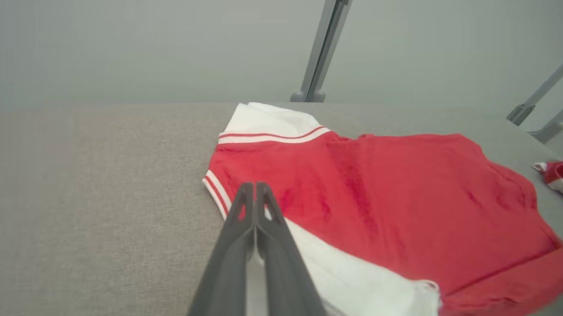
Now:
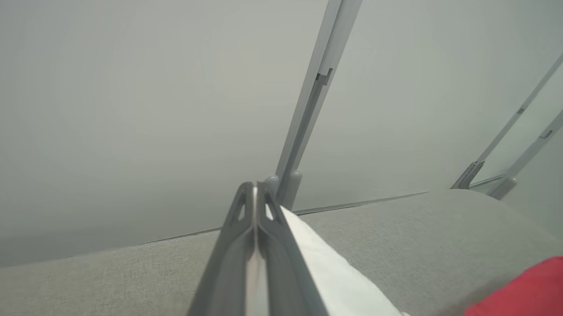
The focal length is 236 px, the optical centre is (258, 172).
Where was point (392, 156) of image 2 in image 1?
[419, 85]
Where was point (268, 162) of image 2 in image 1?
[295, 77]
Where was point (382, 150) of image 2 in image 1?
[407, 77]
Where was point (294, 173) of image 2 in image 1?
[317, 92]
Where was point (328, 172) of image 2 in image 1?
[351, 94]
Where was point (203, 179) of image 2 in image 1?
[242, 86]
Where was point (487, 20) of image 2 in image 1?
out of view
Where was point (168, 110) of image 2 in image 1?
[218, 25]
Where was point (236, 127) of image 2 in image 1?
[268, 42]
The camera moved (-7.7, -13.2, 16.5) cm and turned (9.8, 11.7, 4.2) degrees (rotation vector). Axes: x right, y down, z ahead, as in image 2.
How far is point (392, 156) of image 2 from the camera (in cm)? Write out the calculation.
Same point in image 1: (419, 85)
Lens distortion: small
Without the rotation = (419, 85) rotated by (-9.8, -11.7, -4.2) degrees = (347, 127)
Parallax in x = 347 - 392 = -45 px
Pixels from centre = 347 - 258 = 89 px
Depth = (focal length · move right - pixels from centre · move ahead) / parallax = (236 · (-7.7) - 89 · 16.5) / (-45) = (-1817.2 - 1468.5) / (-45) = -3285.7 / (-45) = 73.0 cm
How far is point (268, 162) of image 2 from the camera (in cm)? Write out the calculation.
Same point in image 1: (295, 77)
Lens distortion: small
Without the rotation = (295, 77) rotated by (-9.8, -11.7, -4.2) degrees = (241, 121)
Parallax in y = 121 - 162 = -41 px
Pixels from centre = 121 - 172 = -51 px
Depth = (focal length · move down - pixels from centre · move ahead) / parallax = (236 · (-13.2) - (-51) · 16.5) / (-41) = (-3115.2 - (-841.5)) / (-41) = -2273.7 / (-41) = 55.5 cm
